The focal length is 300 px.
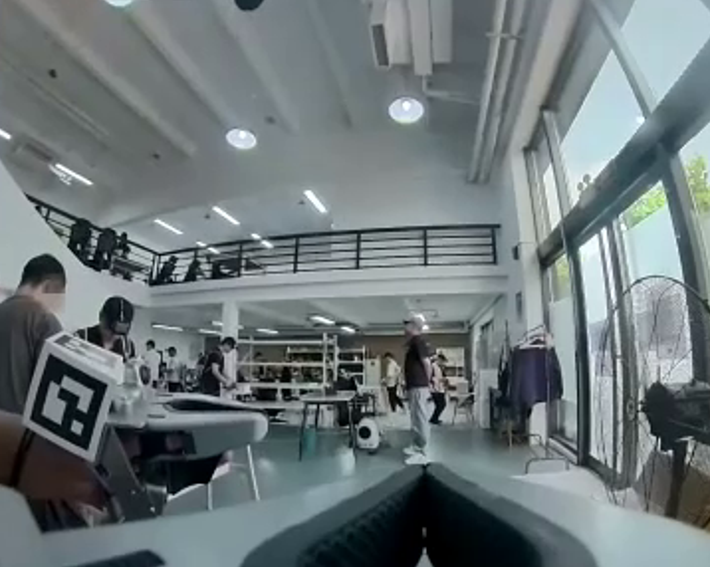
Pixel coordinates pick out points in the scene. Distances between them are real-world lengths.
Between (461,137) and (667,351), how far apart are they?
515.3 cm

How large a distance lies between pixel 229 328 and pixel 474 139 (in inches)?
230.27

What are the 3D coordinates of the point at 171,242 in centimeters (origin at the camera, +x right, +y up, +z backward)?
(-461.3, 107.3, -727.0)

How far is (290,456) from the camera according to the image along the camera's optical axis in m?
3.443

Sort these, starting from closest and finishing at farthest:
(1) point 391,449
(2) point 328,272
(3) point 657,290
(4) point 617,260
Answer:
(3) point 657,290
(4) point 617,260
(1) point 391,449
(2) point 328,272

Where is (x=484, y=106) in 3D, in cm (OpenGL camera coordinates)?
(175.9, 264.3, -380.3)

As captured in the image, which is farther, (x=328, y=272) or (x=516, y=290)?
(x=328, y=272)

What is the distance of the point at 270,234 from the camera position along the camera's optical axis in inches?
263.68

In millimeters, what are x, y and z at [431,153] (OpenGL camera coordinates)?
(1368, 2505, -5408)

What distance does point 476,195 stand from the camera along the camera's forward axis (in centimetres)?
542.2

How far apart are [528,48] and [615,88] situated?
1445mm

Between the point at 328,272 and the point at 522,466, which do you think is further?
the point at 328,272

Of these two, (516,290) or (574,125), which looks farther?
(516,290)

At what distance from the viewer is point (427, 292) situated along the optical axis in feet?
16.722

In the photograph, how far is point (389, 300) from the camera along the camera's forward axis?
5770 millimetres

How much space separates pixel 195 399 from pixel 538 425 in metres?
4.191

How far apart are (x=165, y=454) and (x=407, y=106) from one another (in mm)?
5051

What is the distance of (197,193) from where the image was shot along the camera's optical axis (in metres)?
6.417

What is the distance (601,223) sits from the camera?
214.0cm

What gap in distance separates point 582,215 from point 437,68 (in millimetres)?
3139

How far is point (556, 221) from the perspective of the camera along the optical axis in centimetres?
332.2

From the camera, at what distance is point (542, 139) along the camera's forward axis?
364.7 centimetres

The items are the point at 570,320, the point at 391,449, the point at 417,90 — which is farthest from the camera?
the point at 417,90
